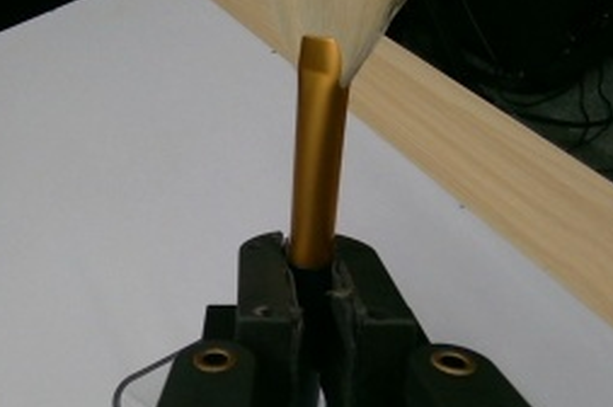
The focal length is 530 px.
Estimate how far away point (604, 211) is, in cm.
31.5
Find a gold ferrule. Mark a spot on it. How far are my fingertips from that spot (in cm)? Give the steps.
Where the fingertips would meet: pixel (290, 268), depth ≈ 11.2 cm
Gold ferrule: pixel (323, 102), depth ≈ 8.2 cm
Forward = object depth - fingertip depth = 8.2 - 11.2 = -3.0 cm
Right of the fingertips ≈ 0.3 cm
Down from the fingertips ≈ -2.7 cm
Straight-line distance = √(forward² + right² + down²) = √((-3.0)² + 0.3² + (-2.7)²) = 4.0 cm
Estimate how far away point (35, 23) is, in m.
0.49
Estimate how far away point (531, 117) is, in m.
1.30
